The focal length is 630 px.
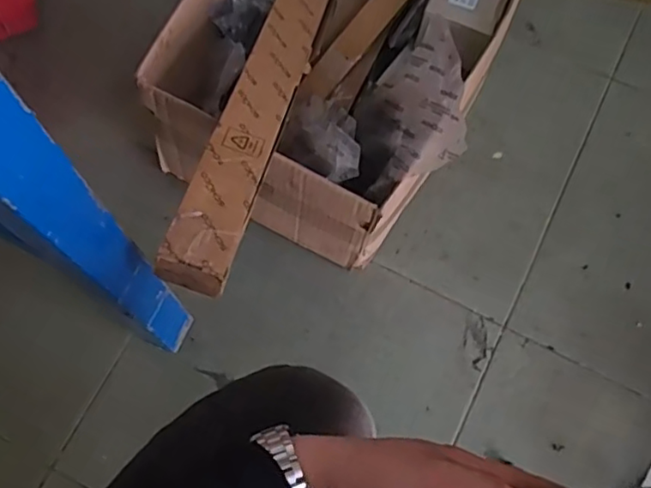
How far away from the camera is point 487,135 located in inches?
35.11

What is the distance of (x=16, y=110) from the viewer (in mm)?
329

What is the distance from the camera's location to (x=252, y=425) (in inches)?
15.42

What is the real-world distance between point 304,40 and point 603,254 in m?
0.472

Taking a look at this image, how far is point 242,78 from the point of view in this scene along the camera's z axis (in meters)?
0.658

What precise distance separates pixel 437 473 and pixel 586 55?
791 mm

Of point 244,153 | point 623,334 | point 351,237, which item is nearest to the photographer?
point 244,153

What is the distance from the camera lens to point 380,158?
26.74 inches

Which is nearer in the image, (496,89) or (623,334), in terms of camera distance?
(623,334)

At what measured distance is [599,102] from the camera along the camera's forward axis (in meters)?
0.925

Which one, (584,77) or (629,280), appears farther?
(584,77)

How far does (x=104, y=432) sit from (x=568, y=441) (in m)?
0.553

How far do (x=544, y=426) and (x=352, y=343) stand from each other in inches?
9.74

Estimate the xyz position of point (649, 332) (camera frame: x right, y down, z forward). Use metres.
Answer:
(0.403, 0.111, 0.815)

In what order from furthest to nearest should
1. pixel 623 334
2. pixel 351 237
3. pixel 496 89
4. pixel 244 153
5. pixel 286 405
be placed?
pixel 496 89, pixel 623 334, pixel 351 237, pixel 244 153, pixel 286 405

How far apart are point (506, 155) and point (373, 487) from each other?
0.637 m

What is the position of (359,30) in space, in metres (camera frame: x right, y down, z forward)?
(0.040, -0.255, 0.762)

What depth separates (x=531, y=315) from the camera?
2.654 feet

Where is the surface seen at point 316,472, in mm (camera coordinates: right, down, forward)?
(-5, 129, 355)

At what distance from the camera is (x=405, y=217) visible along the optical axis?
2.777 ft

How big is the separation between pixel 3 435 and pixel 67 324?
0.615 ft

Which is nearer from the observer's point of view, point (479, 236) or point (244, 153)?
point (244, 153)

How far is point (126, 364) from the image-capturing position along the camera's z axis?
75.4 centimetres
